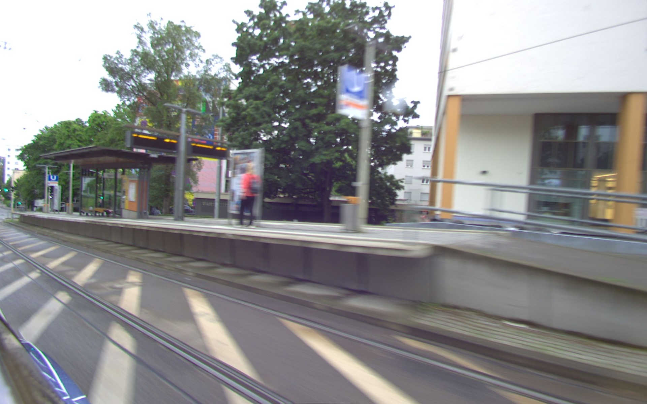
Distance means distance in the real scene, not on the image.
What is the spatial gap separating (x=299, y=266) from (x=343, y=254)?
162cm

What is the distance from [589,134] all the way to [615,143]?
1071 mm

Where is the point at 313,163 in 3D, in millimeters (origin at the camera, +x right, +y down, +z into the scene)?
(-323, -2307, 21099)

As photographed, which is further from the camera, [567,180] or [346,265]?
[567,180]

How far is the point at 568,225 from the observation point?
17634mm

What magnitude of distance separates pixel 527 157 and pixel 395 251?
41.7ft

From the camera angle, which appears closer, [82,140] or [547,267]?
[547,267]

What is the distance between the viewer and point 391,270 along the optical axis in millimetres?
4342

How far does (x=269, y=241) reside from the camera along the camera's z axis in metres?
10.2

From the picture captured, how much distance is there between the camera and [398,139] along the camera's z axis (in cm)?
2414

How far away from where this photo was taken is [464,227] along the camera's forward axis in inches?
670

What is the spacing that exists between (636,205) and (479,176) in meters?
5.87

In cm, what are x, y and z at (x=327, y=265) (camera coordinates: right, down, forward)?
(14, 94, 506)

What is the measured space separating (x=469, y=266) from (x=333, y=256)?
2.41 meters

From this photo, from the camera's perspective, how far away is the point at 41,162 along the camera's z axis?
61183mm

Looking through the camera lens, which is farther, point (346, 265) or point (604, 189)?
point (604, 189)

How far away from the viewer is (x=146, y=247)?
9.22 meters

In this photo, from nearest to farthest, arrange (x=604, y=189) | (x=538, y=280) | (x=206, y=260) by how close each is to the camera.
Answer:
(x=538, y=280) → (x=206, y=260) → (x=604, y=189)

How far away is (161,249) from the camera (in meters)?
8.56

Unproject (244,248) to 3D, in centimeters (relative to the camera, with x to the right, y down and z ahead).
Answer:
(-178, 113, 816)

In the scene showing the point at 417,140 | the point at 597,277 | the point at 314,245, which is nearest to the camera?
the point at 597,277

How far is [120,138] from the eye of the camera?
53.4 m

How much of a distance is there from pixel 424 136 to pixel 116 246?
5451 centimetres
